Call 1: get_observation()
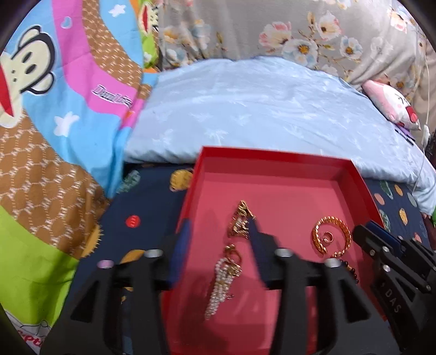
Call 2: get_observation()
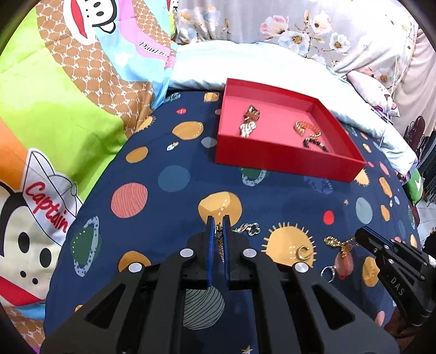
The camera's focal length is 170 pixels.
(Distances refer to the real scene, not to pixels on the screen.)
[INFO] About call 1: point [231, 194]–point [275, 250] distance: 15.1 cm
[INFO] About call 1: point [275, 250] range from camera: 7.9 cm
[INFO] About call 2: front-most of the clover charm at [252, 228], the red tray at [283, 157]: the clover charm
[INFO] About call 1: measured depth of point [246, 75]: 61.1 cm
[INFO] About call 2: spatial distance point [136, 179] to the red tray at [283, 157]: 19.2 cm
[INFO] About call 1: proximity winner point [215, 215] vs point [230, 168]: point [215, 215]
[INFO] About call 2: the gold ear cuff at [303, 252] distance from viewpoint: 15.7 cm
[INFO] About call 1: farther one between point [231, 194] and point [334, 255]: point [231, 194]
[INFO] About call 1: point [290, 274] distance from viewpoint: 6.0 cm
